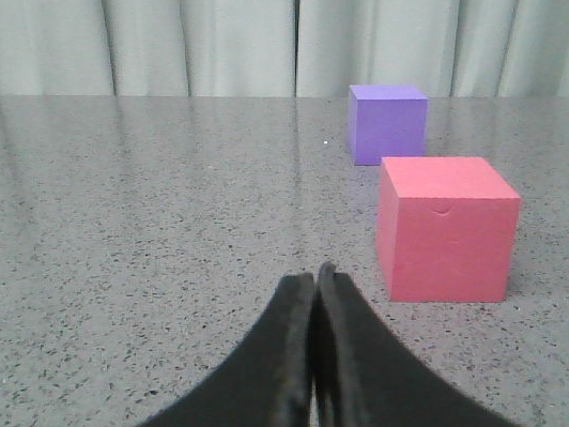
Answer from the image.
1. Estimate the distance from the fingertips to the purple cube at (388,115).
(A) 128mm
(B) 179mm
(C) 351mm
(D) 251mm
C
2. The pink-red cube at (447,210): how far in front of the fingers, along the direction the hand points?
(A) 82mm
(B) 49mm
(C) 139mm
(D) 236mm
C
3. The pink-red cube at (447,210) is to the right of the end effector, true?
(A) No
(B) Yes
B
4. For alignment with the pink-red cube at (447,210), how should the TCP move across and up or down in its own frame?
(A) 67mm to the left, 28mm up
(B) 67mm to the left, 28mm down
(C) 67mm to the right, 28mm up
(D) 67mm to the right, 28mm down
D
